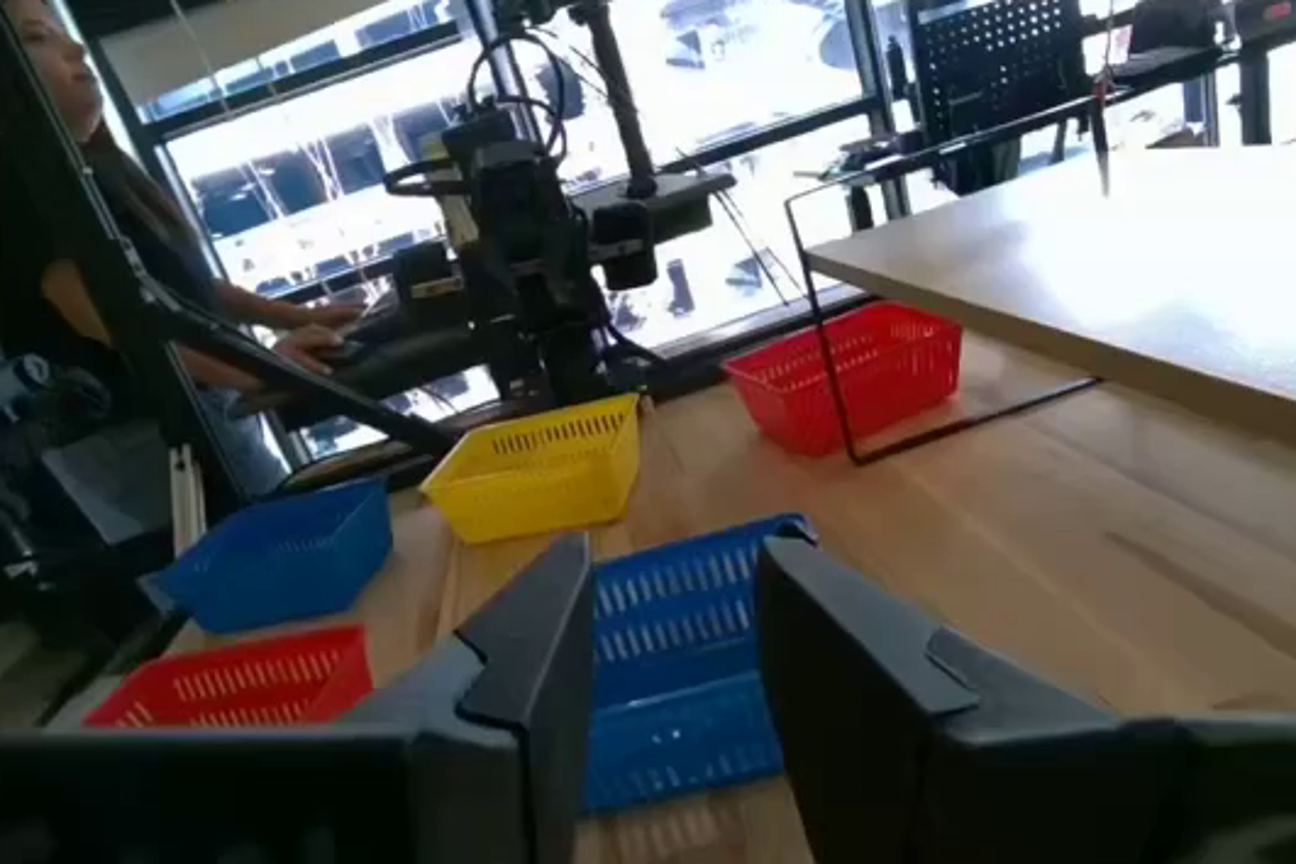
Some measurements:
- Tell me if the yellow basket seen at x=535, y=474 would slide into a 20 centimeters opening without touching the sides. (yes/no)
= Yes
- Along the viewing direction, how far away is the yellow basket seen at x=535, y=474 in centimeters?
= 56.1
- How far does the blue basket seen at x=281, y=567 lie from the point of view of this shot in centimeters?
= 55.7
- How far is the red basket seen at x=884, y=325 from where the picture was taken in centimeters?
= 61.8
